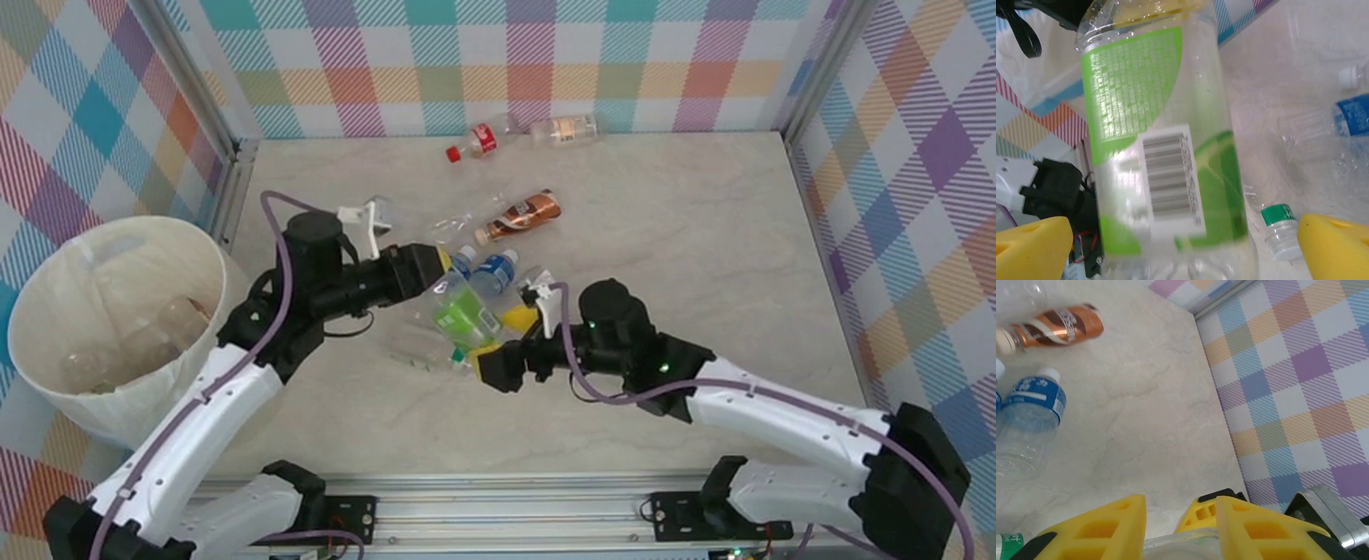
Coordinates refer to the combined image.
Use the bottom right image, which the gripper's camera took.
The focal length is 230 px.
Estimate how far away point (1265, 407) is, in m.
0.759
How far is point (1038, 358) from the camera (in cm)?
34.6
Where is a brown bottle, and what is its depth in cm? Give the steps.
Pixel: (1059, 327)
Edge pixels: (1045, 311), (1051, 346)
Span in pixels = √((1051 − 1045)² + (346 − 311)²) = 36 px
True span ≈ 4.8 cm
Distance from the camera = focal length × true span ÷ span in pixels = 230 × 4.8 ÷ 36 = 30.7 cm
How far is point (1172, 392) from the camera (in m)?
0.596
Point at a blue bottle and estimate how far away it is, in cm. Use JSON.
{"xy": [1031, 414], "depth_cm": 25.5}
